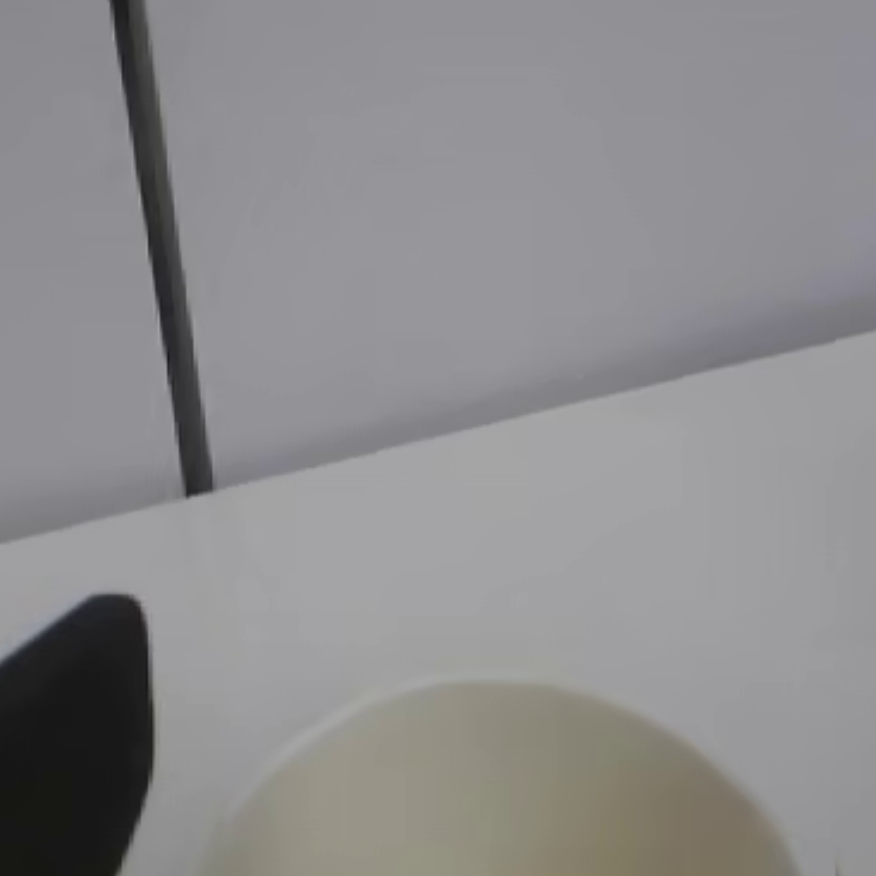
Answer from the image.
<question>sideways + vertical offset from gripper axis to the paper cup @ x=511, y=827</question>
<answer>left: 0.5 centimetres, then down: 5.3 centimetres</answer>
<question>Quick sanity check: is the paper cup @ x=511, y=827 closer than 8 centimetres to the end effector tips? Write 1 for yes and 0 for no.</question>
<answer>1</answer>
